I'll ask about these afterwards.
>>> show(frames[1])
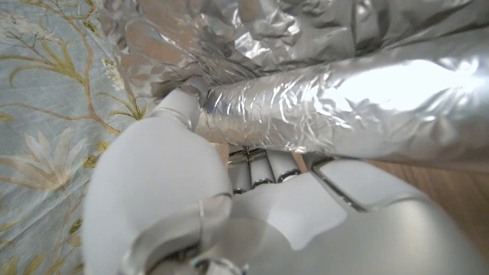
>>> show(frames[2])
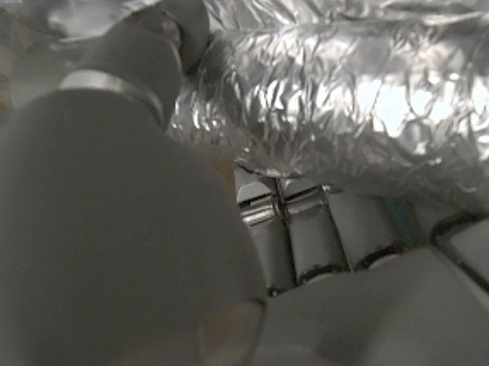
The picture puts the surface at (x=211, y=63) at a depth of 112 mm.
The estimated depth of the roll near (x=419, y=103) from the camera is 78 mm.
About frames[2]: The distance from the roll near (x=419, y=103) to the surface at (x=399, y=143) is 10 mm.
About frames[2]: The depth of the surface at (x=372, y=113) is 85 mm.
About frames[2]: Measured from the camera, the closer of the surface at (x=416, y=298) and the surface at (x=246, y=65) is the surface at (x=416, y=298).
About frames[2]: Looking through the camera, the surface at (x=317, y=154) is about 100 mm away.
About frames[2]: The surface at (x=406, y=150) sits 83 mm from the camera.
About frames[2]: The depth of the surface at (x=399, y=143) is 83 mm.
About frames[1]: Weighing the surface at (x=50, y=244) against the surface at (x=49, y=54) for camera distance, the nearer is the surface at (x=50, y=244).
